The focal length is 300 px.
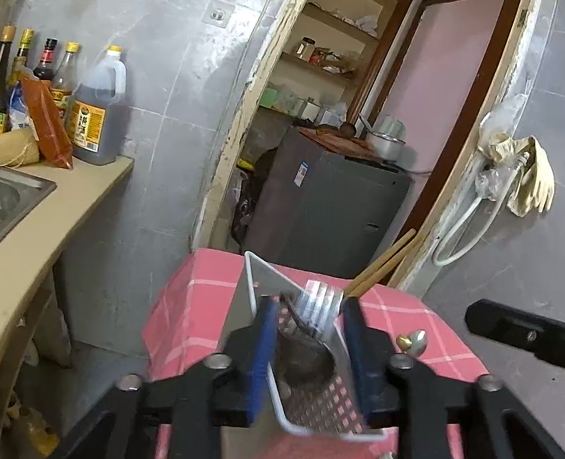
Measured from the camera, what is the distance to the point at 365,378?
2.84 inches

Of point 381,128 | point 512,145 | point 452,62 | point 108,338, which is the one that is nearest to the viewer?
point 512,145

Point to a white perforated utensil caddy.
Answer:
[314,405]

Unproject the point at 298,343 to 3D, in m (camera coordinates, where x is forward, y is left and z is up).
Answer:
(0.112, -0.006, -0.045)

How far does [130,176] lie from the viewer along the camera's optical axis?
660mm

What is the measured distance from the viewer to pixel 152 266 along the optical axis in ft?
2.594

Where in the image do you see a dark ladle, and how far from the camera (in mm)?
(304,364), 108 mm

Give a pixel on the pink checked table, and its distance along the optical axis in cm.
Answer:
[198, 308], 34.7 cm

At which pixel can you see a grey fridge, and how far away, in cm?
[328, 202], 121.7 cm

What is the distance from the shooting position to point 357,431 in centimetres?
10.7

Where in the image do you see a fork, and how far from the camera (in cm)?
(321, 303), 11.8 cm

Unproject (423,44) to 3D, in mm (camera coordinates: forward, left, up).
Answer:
(1382, -816, 1114)

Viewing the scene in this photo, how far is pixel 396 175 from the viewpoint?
48.75 inches

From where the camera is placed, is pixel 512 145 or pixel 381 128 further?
pixel 381 128

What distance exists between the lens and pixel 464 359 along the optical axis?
1.350 ft

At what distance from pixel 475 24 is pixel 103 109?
1.584m

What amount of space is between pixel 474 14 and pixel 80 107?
169.8 cm

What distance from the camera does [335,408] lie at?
0.111 metres

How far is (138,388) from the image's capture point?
6.7 cm

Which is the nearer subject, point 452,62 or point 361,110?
point 452,62

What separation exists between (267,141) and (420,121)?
998mm

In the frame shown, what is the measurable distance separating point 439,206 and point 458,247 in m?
0.162
